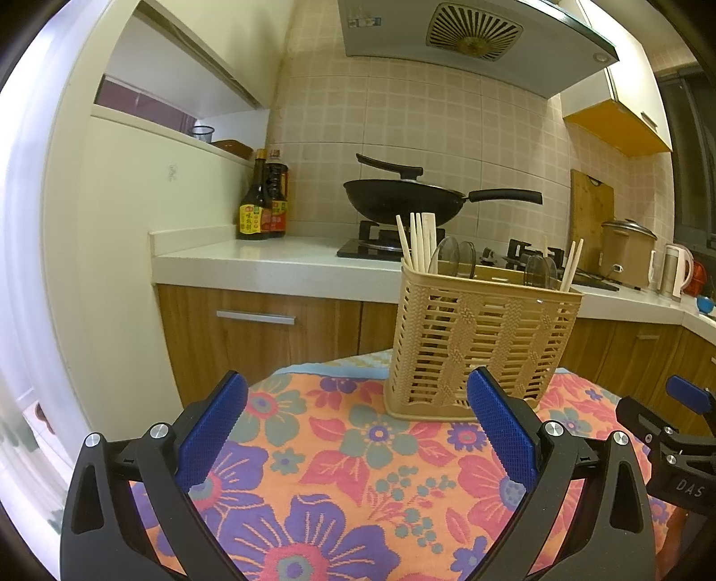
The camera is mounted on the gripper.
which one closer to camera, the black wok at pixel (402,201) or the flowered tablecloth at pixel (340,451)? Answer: The flowered tablecloth.
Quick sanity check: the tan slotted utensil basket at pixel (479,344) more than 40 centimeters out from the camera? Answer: No.
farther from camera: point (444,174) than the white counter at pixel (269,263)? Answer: Yes.
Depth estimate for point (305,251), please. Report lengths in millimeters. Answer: 537 millimeters.
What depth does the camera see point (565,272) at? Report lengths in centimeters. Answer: 23.9 centimeters.
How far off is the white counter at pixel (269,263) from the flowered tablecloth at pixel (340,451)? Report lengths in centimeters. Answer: 29.3 centimeters.
